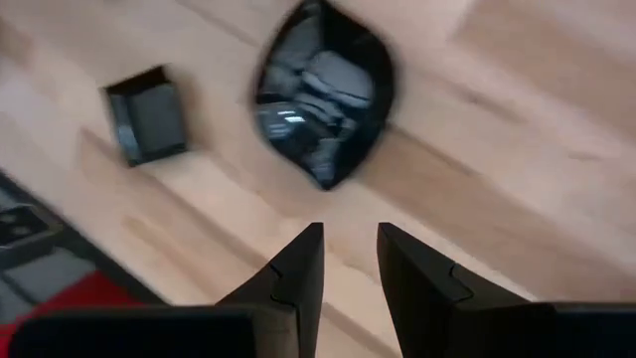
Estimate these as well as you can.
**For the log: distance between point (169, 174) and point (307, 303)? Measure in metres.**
About 0.226 m

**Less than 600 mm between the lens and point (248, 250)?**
Yes

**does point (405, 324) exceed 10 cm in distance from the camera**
No

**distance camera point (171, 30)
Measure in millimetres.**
About 234 mm

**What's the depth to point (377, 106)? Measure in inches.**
About 7.1 in

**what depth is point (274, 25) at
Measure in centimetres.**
About 21.2 cm

